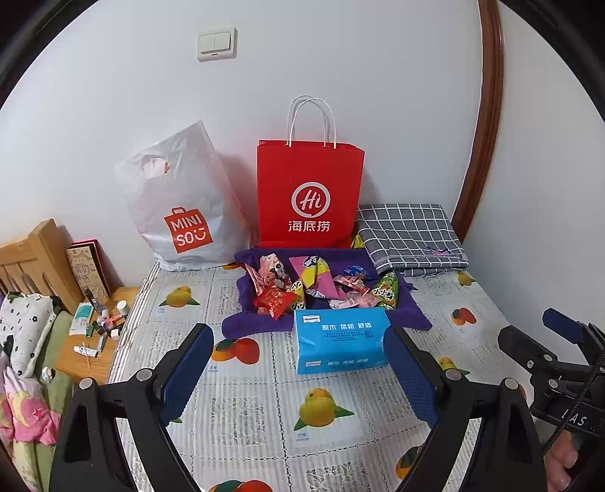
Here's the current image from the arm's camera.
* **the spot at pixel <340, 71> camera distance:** 0.400 metres
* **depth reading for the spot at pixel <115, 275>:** 0.646 metres
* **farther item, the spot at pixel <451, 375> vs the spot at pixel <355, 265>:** The spot at pixel <355, 265>
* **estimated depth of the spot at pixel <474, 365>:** 0.322 metres
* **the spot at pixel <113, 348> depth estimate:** 0.468 metres
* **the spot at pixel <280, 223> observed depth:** 0.515 metres
